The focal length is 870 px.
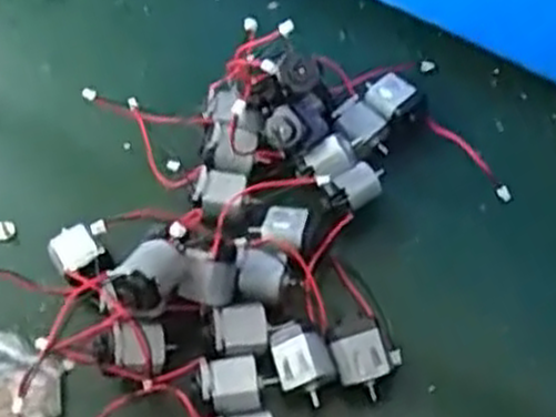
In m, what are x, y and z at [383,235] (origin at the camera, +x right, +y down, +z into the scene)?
(0.041, 0.010, 0.344)

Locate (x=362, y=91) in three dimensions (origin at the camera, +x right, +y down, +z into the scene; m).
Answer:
(0.035, -0.049, 0.361)

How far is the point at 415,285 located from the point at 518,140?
0.082 metres

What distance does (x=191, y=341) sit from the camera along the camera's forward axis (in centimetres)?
31.6

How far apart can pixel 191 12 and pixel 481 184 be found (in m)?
0.163

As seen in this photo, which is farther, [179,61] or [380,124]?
[179,61]

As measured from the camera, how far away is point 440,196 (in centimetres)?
35.0

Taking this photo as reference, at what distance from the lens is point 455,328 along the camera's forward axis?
1.069 feet

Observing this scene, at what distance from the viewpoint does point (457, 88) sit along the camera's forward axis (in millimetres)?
379

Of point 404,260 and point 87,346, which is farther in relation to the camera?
point 404,260

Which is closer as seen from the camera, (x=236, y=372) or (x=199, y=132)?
(x=236, y=372)

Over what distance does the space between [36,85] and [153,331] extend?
0.145m

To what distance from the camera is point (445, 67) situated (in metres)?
0.384

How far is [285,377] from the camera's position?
30.6 cm

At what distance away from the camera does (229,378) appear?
304mm

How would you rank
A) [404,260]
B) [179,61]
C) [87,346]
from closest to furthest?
[87,346] → [404,260] → [179,61]

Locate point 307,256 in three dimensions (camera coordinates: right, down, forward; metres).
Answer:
(0.011, 0.018, 0.329)

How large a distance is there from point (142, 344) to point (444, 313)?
111 mm

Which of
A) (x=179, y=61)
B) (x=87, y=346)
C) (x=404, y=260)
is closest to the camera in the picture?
(x=87, y=346)

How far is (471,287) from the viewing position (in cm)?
33.3

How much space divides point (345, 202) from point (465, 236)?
0.049 meters

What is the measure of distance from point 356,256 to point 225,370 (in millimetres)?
70

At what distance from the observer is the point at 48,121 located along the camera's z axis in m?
0.384
